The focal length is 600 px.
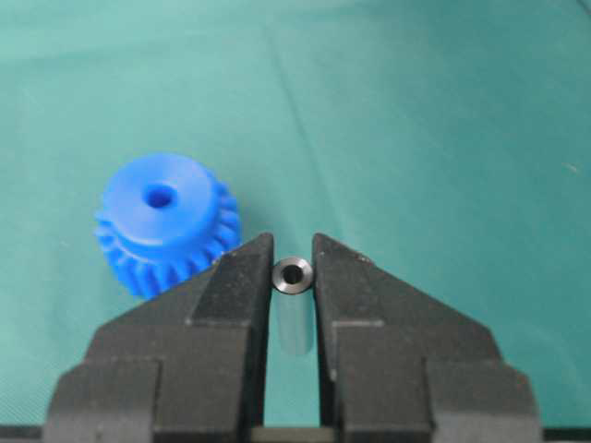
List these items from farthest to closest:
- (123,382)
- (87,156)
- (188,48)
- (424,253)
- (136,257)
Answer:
1. (188,48)
2. (87,156)
3. (424,253)
4. (136,257)
5. (123,382)

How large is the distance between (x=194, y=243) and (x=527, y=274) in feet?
0.532

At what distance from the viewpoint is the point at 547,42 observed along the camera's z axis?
38.6 centimetres

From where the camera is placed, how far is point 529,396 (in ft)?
0.266

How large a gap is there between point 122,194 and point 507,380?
8.43 inches

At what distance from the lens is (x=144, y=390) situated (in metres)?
0.079

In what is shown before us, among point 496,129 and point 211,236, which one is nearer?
point 211,236

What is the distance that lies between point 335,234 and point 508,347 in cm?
9.7

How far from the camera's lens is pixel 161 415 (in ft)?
0.257

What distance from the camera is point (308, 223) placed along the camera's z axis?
0.309m

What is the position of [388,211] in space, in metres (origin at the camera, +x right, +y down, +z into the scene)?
(0.050, -0.010, 0.314)

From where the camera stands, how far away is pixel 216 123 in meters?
0.347

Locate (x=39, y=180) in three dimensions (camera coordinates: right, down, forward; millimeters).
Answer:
(-136, -27, 323)

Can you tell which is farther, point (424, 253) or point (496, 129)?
point (496, 129)

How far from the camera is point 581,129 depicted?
1.135ft

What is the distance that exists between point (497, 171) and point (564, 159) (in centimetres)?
4.0

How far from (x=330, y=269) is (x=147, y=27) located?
31.9cm

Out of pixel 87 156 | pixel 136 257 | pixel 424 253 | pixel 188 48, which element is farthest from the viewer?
pixel 188 48

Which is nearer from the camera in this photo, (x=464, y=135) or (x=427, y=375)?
(x=427, y=375)

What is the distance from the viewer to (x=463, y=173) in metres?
0.328

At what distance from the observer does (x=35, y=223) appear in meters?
0.308

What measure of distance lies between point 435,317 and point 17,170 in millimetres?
290

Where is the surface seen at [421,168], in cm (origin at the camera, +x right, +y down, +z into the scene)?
(7.1, -3.4, 33.0)
